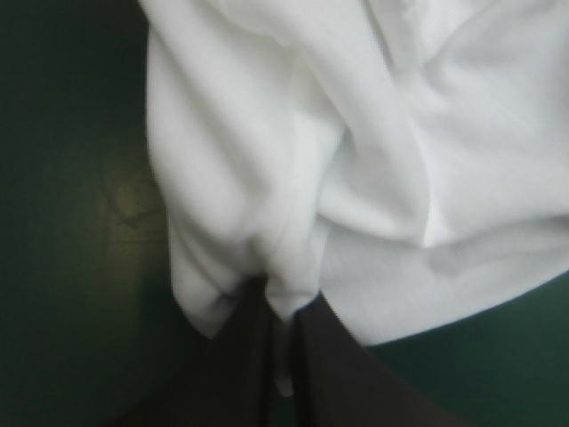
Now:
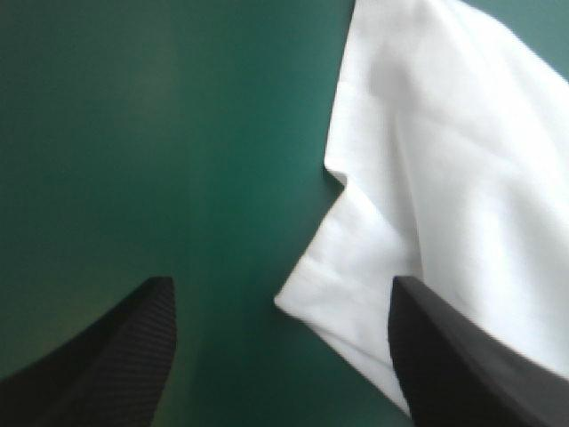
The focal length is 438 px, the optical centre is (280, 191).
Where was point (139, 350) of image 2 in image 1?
on the gripper
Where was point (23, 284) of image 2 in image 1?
out of view
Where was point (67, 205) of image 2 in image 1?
out of view
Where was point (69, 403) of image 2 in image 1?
on the gripper
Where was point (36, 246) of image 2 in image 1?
out of view
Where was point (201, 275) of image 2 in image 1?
out of view
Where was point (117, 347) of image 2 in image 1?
on the gripper
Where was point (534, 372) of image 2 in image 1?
on the gripper
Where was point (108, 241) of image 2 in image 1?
out of view
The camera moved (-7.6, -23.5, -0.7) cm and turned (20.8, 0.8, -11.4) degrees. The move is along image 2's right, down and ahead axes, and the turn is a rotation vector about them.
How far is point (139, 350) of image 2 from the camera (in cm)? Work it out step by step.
Same point in image 1: it moves with the camera, so can't triangulate
Depth ≈ 9.3 cm
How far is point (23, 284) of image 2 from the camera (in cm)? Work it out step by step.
Same point in image 1: out of view, so can't triangulate
Depth ≈ 17.8 cm
